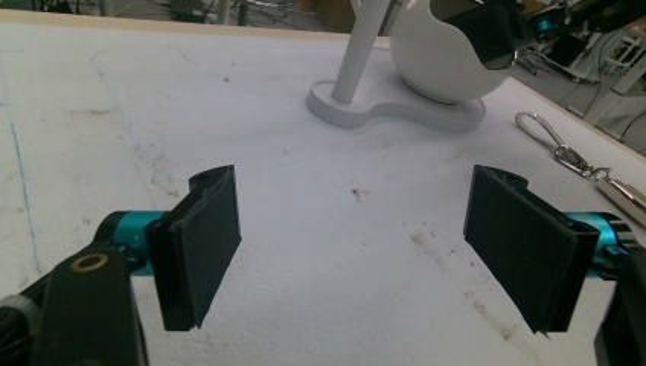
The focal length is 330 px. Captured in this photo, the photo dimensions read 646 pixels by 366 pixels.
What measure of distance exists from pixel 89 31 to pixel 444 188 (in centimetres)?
33.1

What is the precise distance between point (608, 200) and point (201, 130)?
405mm

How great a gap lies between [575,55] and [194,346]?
14.851 ft

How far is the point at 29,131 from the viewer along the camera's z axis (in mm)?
186

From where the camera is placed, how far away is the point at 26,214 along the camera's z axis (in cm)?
15.0

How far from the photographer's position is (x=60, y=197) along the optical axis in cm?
16.2

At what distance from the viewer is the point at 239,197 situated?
0.196 meters

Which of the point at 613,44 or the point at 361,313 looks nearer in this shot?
the point at 361,313

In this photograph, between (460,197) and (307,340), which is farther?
(460,197)

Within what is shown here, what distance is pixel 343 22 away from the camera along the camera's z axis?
8.355ft

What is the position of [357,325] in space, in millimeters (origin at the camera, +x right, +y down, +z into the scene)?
(16, 69, 159)

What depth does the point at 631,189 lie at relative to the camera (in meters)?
0.344

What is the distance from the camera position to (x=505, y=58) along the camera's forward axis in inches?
12.30

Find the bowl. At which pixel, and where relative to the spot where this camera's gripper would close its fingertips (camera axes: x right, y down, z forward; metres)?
(438, 64), offset (0.102, -0.122, 0.207)

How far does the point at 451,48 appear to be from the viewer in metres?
0.305

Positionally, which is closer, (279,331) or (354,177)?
(279,331)

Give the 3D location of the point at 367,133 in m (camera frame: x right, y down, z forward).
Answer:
(0.040, -0.044, 0.295)

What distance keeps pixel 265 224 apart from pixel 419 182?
5.34 inches
